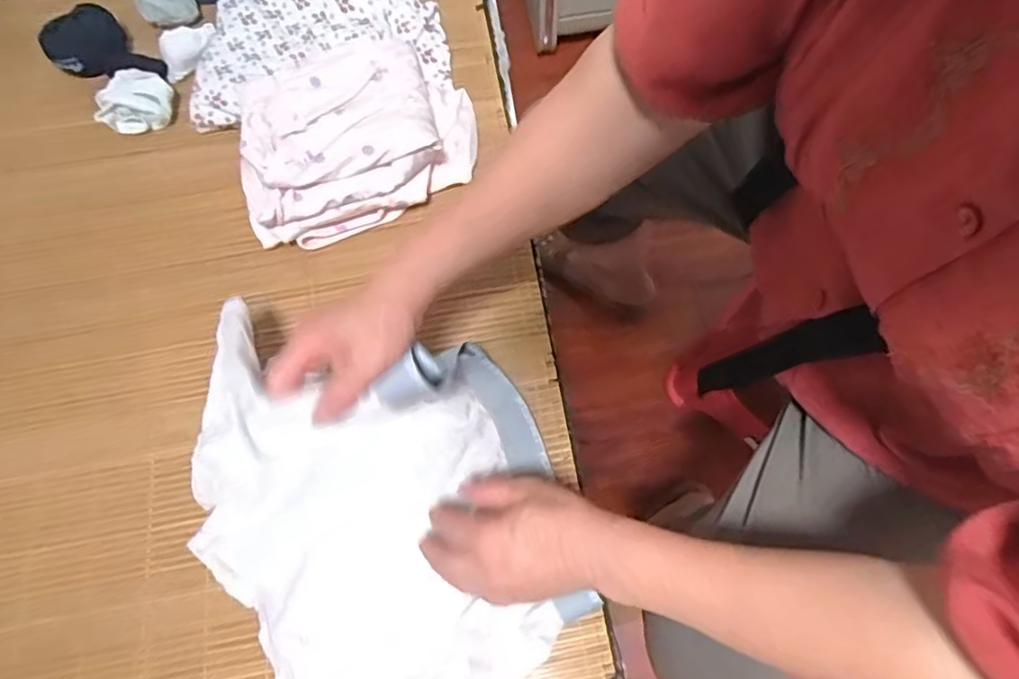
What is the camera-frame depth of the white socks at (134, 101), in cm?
66.6
